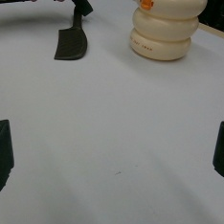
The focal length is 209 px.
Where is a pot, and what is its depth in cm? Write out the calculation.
Pixel: (166, 29)
Opposite edges: (131, 30), (195, 30)
Size in the image = 195 − 131 = 64 px
True size ≈ 9.7 cm
Distance from the camera = focal length × true size ÷ size in the image = 209 × 9.7 ÷ 64 = 31.7 cm
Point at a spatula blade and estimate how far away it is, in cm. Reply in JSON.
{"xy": [70, 43], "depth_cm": 35.8}
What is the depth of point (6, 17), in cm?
46.2
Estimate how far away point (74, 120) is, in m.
0.229
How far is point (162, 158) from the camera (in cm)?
19.6
